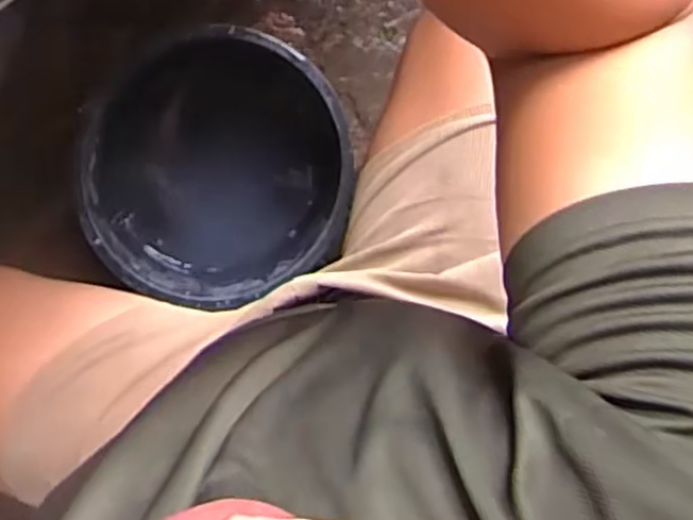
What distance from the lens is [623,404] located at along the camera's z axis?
23.5 centimetres

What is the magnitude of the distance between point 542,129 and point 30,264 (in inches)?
26.80

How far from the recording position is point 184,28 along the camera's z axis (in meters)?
0.877

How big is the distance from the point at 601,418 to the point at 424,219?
16.25 inches

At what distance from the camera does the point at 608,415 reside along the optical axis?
0.765ft

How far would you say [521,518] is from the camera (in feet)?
0.762

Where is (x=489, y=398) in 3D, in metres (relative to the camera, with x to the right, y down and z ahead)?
(0.052, 0.050, 0.279)

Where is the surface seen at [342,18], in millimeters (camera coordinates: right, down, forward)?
(-5, -304, 925)

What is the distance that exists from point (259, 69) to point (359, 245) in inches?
11.13

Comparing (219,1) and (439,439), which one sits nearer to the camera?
(439,439)

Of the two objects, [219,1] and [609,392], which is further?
[219,1]

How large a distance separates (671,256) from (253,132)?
0.675 m

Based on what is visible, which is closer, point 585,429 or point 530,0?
point 585,429

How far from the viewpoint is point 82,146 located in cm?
70.5

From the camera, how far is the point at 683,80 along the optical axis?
0.299 m

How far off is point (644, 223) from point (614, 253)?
0.050 feet

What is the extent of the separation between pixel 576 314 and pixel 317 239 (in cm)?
50.4

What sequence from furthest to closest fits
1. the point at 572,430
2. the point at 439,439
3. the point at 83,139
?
the point at 83,139
the point at 439,439
the point at 572,430

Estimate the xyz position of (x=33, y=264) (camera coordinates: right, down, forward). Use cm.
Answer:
(-35.2, 0.5, 82.4)

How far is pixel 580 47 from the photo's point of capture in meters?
0.282

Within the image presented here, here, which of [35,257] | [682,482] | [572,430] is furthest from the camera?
[35,257]

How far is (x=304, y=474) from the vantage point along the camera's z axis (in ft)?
0.910

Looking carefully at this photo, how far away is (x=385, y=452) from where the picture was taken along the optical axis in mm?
270
